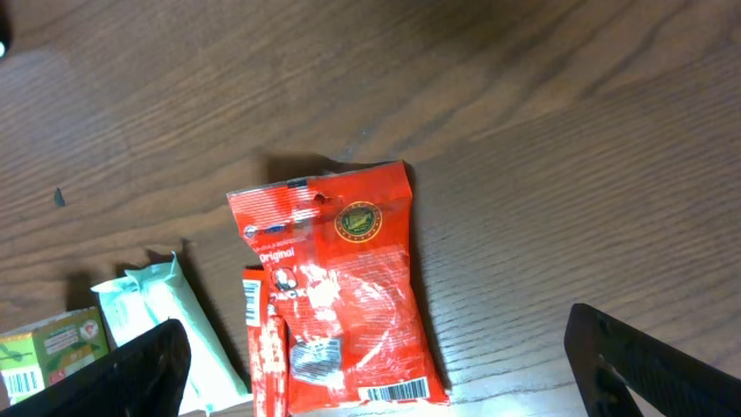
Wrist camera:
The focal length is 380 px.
> With 12 o'clock as straight ahead, which is closer to the direction of the green packet @ [48, 349] for a viewer at the camera looking where it looks: 9 o'clock or 3 o'clock?
9 o'clock
> To place a caption next to the red pouch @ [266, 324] outside the gap between the red pouch and the gripper, should it sit to the right or left of the red pouch?
left
> From the camera's view, which way, left or right, would the red pouch need to slide to meet the gripper?
right
> If the gripper pushed the green packet @ [48, 349] sideways away from itself, which way would the green packet @ [48, 349] slide, right or left, from the camera's view?
left
